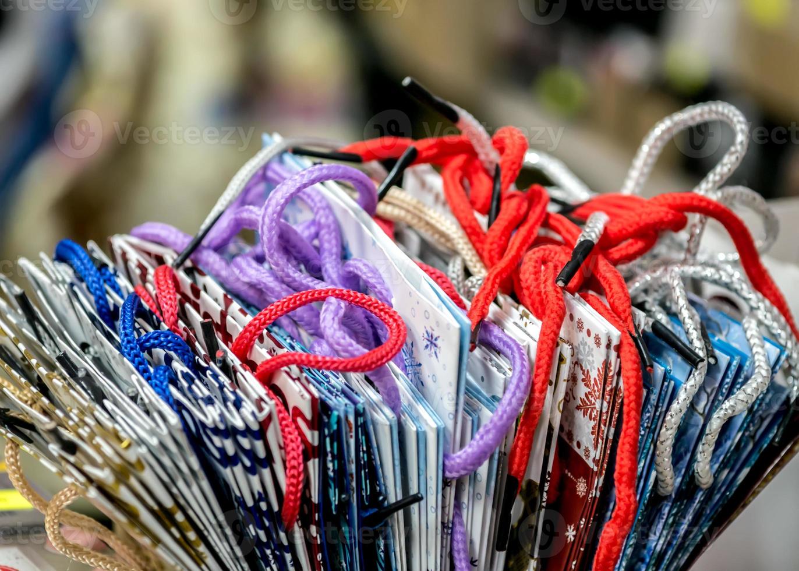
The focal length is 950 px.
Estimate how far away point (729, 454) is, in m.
0.26
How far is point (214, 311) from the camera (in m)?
0.24
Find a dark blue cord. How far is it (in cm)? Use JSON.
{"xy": [148, 344], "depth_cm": 22.6}
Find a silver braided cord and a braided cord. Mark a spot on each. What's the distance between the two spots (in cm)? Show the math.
Silver braided cord: at (683, 391), depth: about 23.4 cm
Braided cord: at (315, 362), depth: about 21.8 cm
Offset across the image: about 9.0 cm
Depth offset = 23.4 - 21.8 = 1.6 cm
Straight-line distance = sqrt(offset across the image^2 + depth offset^2) = sqrt(9.0^2 + 1.6^2) = 9.1 cm
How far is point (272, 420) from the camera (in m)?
0.21
